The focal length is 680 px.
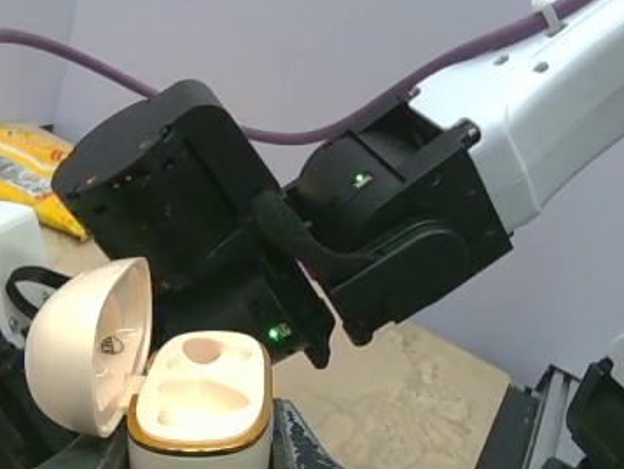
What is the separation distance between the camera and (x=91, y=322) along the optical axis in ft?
0.332

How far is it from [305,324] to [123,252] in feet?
0.257

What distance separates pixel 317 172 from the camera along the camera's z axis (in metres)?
0.297

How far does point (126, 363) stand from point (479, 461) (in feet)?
1.672

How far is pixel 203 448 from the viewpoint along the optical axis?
0.095 meters

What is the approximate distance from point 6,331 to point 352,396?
1.194 feet

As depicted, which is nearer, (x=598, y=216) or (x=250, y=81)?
(x=598, y=216)

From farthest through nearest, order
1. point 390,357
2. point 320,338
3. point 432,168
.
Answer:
point 390,357, point 320,338, point 432,168

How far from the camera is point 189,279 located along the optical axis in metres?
0.247

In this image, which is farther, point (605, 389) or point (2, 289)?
point (605, 389)

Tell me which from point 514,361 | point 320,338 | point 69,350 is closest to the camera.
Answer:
point 69,350

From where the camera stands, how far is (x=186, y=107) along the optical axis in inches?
9.07

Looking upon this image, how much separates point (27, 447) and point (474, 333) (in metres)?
0.603

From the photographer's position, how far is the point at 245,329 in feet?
0.860

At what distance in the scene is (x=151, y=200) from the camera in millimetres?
229

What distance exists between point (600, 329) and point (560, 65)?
0.541 metres

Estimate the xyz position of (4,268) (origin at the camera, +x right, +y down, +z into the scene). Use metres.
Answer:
(-0.127, 0.014, 0.269)

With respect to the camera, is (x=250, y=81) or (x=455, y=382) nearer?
(x=455, y=382)

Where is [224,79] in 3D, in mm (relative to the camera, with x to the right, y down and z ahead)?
(-108, -188, 849)

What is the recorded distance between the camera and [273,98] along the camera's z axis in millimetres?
827

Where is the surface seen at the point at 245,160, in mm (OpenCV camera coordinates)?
(-24, -26, 247)

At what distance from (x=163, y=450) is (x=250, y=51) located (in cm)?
77.5

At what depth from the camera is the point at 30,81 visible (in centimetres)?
90.0
